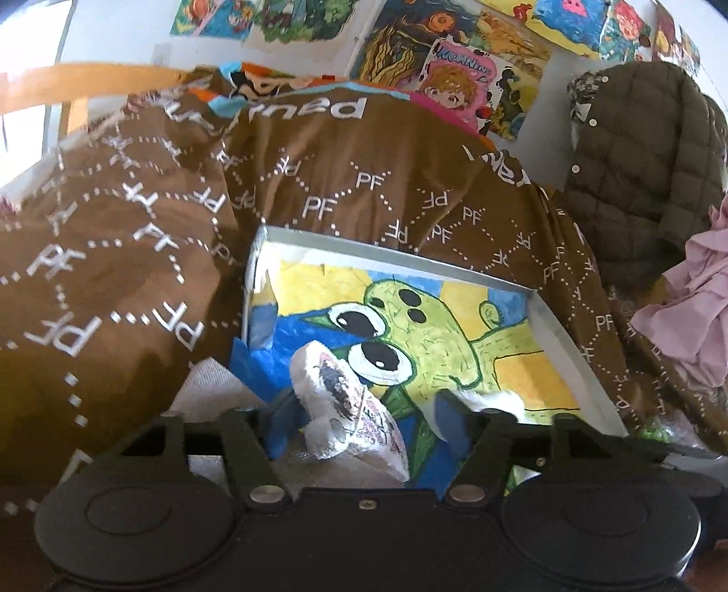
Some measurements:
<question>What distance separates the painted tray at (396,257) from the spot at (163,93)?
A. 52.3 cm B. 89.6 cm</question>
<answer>A.</answer>
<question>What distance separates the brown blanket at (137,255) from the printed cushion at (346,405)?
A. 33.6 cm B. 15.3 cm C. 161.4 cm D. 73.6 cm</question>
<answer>B.</answer>
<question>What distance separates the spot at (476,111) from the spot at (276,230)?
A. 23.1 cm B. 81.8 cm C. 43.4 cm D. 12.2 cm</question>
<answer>B.</answer>
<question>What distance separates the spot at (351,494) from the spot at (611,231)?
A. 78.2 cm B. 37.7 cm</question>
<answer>A.</answer>
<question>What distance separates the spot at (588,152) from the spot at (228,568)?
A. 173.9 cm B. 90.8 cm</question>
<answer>B.</answer>
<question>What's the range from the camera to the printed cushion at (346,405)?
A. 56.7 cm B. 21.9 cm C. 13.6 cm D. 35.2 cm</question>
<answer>C.</answer>
